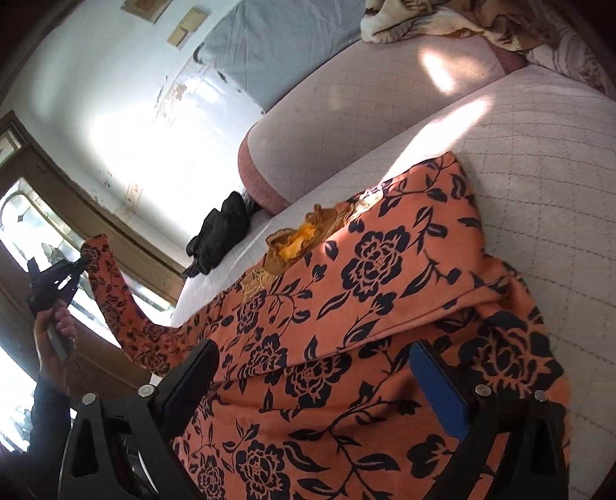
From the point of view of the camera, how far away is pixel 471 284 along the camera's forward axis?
11.4 centimetres

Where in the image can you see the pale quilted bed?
[539, 162]

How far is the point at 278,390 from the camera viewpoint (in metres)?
0.194

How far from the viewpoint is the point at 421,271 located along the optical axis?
0.498 ft

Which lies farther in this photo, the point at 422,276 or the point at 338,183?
the point at 338,183

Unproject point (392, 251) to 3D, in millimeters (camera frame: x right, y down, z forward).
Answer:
(67, -14, 188)

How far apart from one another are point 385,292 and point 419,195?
0.321 feet

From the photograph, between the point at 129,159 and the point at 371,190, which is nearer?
the point at 371,190

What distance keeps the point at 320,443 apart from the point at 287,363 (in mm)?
82

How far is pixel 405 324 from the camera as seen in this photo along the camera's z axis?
0.445 feet

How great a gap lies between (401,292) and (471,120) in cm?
22.2

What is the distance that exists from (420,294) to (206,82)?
87.0cm

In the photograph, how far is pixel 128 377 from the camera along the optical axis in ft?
2.340

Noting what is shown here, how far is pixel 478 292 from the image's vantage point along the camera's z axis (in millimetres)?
107

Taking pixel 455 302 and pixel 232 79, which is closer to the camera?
pixel 455 302

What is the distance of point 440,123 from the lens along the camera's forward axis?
0.732 ft

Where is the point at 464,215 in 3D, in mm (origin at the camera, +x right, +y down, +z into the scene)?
(116, -40, 147)

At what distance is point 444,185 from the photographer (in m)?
0.176
